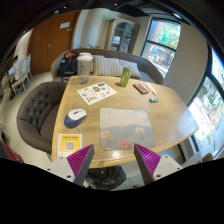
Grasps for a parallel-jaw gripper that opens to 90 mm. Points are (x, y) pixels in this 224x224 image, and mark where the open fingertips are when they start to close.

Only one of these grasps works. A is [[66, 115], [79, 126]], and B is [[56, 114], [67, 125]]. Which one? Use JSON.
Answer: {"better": "A", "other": "finger_hits_object"}

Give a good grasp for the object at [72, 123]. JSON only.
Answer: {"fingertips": [[63, 119], [82, 123]]}

